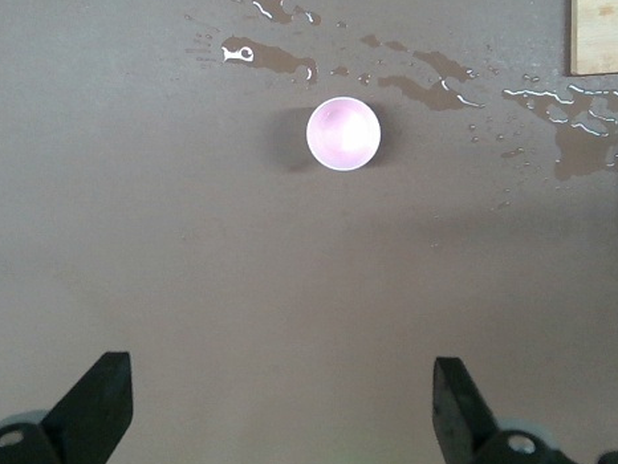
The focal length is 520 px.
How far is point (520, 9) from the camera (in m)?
0.593
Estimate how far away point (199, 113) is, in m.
0.615
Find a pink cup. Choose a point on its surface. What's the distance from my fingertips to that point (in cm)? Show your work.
Where the fingertips would meet: pixel (283, 385), depth: about 16.4 cm
Pink cup: pixel (342, 131), depth: about 57.8 cm
Ahead = object depth - fingertip depth = 57.8 - 16.4 = 41.4 cm
Right of the fingertips: about 4.1 cm
Down from the fingertips: about -12.9 cm
Straight-line distance = sqrt(ahead^2 + right^2 + down^2) = sqrt(41.4^2 + 4.1^2 + (-12.9)^2) = 43.6 cm
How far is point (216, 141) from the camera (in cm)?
62.2
